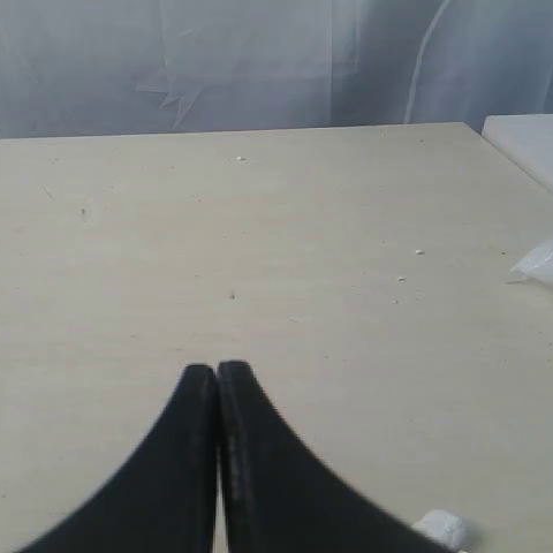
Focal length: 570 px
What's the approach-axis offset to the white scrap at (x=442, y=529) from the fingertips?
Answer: 10.0 cm
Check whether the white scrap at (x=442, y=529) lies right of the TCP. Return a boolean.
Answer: true
